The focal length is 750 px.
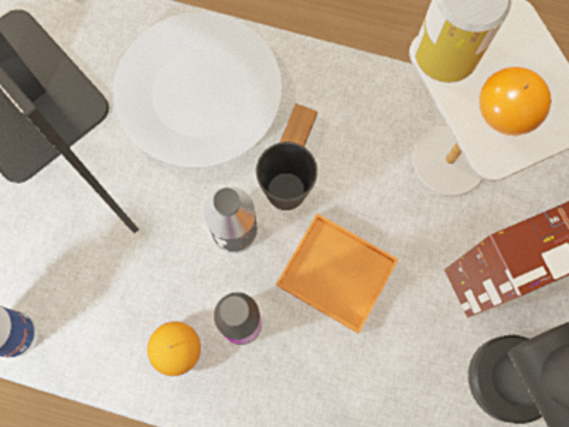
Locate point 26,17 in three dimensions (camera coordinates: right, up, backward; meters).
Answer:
(-0.365, 0.277, -1.040)

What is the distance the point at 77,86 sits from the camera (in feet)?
3.336

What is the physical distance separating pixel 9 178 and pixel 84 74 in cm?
17.3

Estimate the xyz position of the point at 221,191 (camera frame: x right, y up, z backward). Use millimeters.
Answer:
(-69, 25, -827)

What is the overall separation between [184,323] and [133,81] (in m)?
0.337

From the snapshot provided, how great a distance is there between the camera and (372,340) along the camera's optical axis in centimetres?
95.3

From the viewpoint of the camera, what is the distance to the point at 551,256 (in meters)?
0.750

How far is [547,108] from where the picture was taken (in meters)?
0.690

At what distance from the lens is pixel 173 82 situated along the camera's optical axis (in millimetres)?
1025

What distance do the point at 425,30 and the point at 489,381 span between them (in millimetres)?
440

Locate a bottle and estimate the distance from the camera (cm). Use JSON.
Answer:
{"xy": [238, 318], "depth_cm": 80.2}

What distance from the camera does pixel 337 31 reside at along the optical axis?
1912 mm

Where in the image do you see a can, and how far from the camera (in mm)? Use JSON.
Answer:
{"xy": [462, 23], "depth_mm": 632}

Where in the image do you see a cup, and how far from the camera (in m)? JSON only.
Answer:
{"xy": [286, 174], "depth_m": 0.996}

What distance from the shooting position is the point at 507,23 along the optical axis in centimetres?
76.5

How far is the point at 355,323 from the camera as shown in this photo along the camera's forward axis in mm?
954
